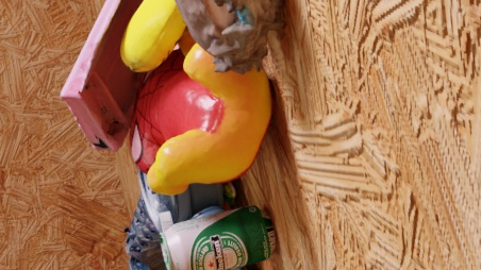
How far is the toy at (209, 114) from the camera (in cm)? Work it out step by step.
Opposite edges: (186, 33), (186, 188)
True size ≈ 13.4 cm
Size in the image = 188 - 33 = 155 px
Focal length ≈ 980 px
Distance from the camera = focal length × true size / size in the image = 980 × 13.4 / 155 = 84.7 cm
